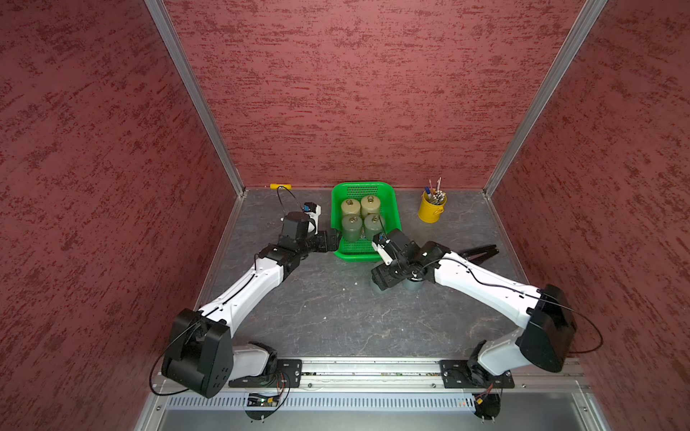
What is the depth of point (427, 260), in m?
0.562
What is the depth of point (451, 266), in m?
0.534
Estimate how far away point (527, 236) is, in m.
1.005
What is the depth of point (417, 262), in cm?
56.6
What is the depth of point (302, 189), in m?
1.252
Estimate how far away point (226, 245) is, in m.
1.065
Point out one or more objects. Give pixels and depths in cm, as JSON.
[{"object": "pens in cup", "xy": [436, 197], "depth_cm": 97.6}, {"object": "yellow pen cup", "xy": [428, 212], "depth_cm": 106.1}, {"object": "black stapler", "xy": [485, 251], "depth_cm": 99.8}]
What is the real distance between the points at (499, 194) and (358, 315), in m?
0.855
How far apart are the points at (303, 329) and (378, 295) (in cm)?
27.2
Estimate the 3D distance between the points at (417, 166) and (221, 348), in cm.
100.1
